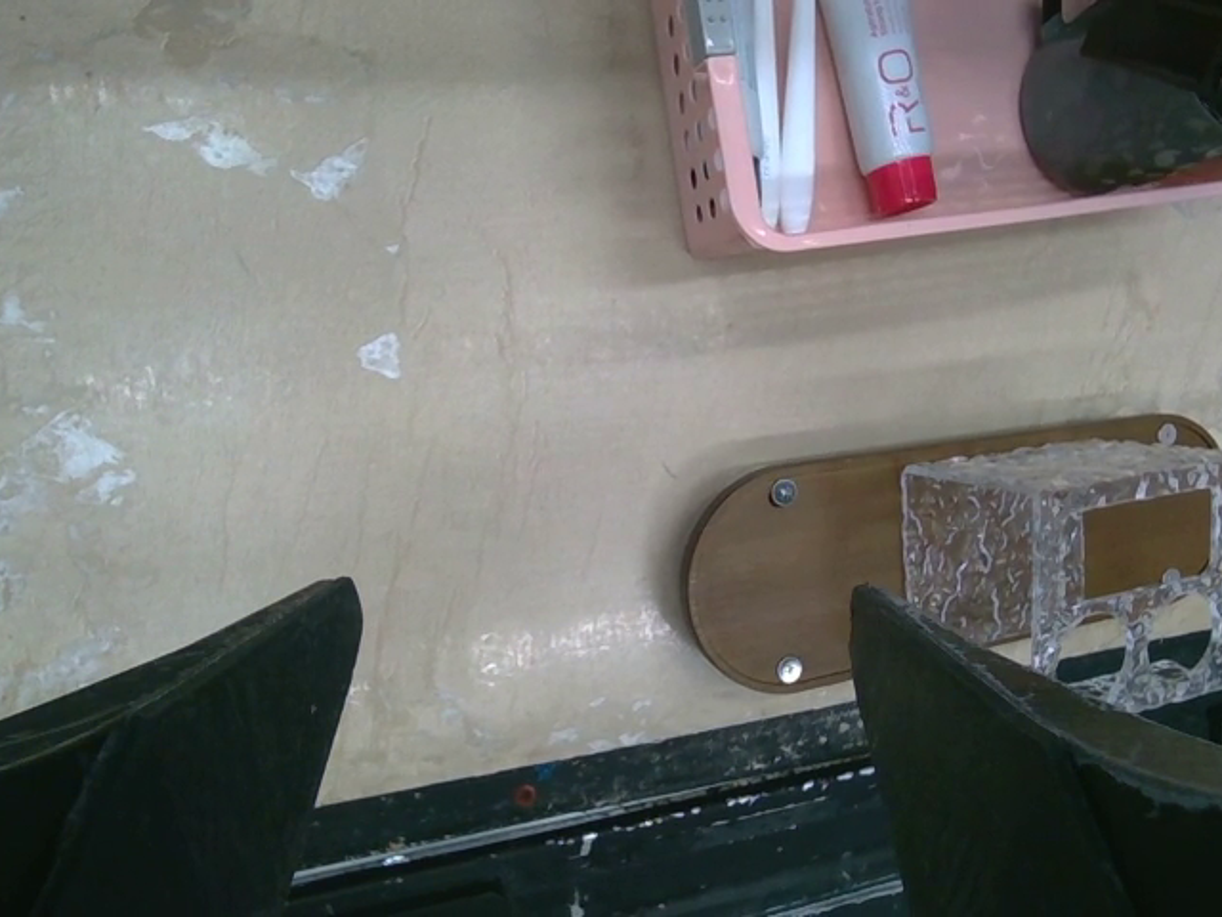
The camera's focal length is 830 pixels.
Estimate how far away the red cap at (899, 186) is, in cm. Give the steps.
True size: about 2.8 cm
Opposite edges: (869, 197), (934, 175)
Size in the image = sqrt((934 - 869)^2 + (197 - 175)^2) = 69 px
Depth = focal length * true size / size in the image = 830 * 2.8 / 69 = 33.7 cm
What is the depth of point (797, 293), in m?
0.38
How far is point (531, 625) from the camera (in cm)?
35.3
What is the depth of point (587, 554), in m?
0.36
